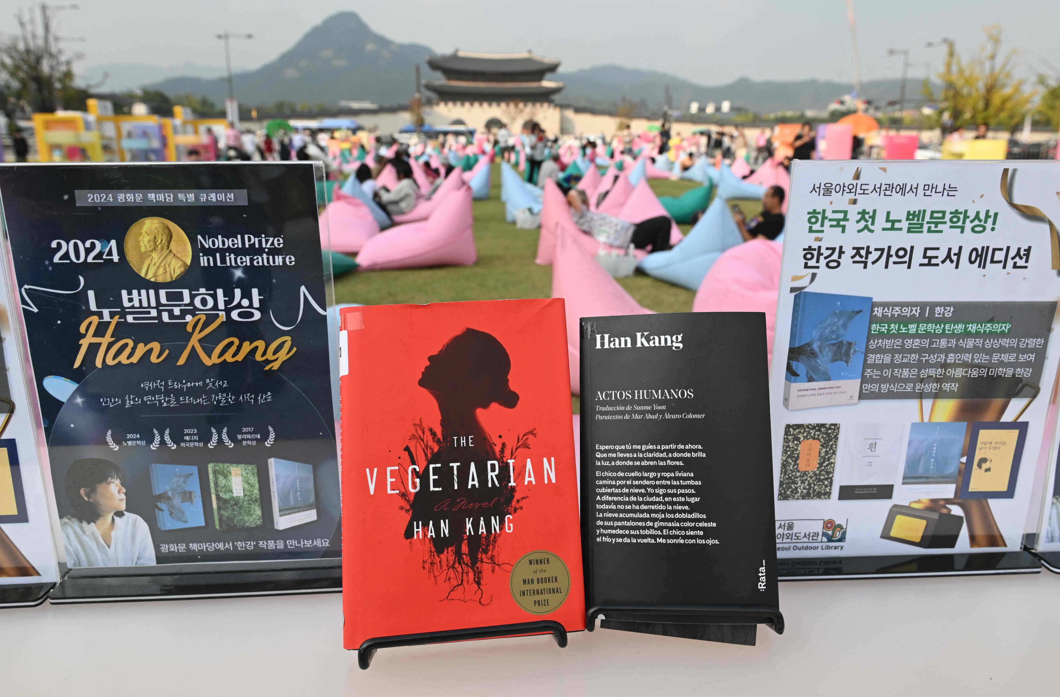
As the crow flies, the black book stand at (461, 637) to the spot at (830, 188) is 37.9cm.
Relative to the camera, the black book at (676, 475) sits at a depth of 47.1cm.
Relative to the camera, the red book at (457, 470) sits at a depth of 46.6cm.
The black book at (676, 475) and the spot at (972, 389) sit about 23.7cm from each other.
